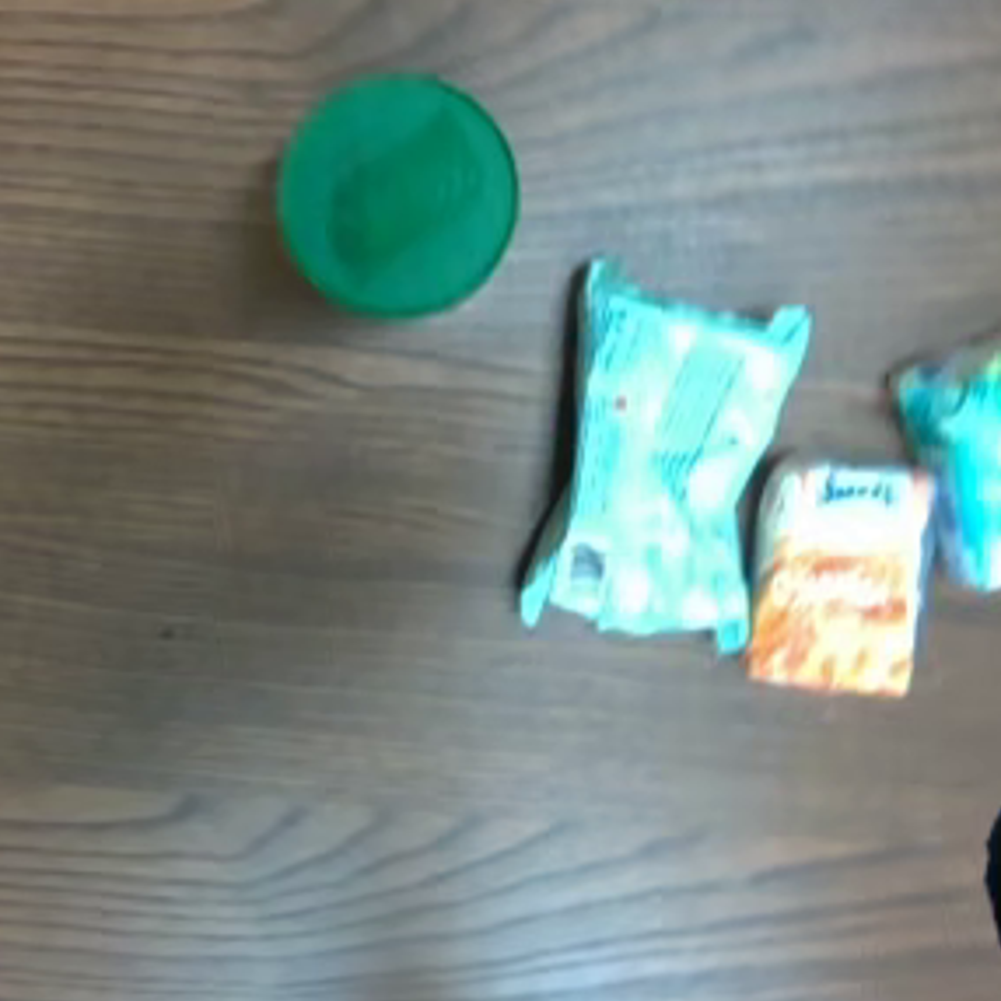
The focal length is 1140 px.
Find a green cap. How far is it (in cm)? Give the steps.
Pixel: (393, 162)
Edges: (278, 197), (516, 197)
Size in pixels = 516 - 278 = 238 px
True size ≈ 6.3 cm
Distance = focal length * true size / size in pixels = 1140 * 6.3 / 238 = 30.2 cm
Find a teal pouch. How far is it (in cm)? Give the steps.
Pixel: (691, 369)
Edges: (631, 631), (697, 309)
Size in pixels = sqrt((697 - 631)^2 + (631 - 309)^2) = 329 px
True size ≈ 10.9 cm
Distance = focal length * true size / size in pixels = 1140 * 10.9 / 329 = 37.8 cm
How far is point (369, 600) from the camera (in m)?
0.40
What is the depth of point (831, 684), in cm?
37.5
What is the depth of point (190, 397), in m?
0.39
